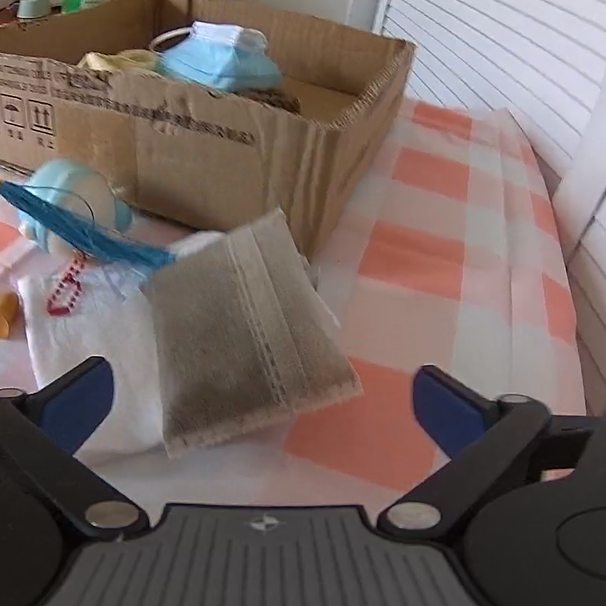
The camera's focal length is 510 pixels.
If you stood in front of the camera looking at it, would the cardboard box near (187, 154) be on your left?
No

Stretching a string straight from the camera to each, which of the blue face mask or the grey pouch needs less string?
The grey pouch

